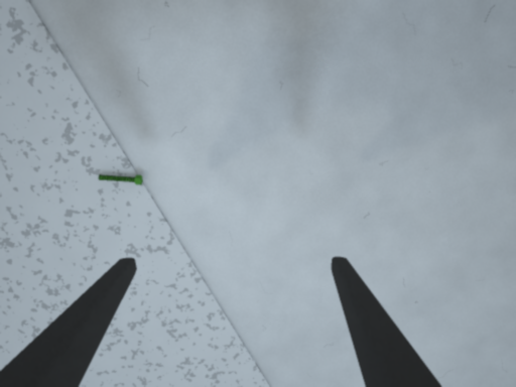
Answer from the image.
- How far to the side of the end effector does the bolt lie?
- 0.054 m to the left
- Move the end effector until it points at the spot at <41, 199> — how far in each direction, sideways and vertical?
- 0.105 m to the left and 0.001 m up
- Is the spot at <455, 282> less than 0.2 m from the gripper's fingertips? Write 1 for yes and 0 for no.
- 1
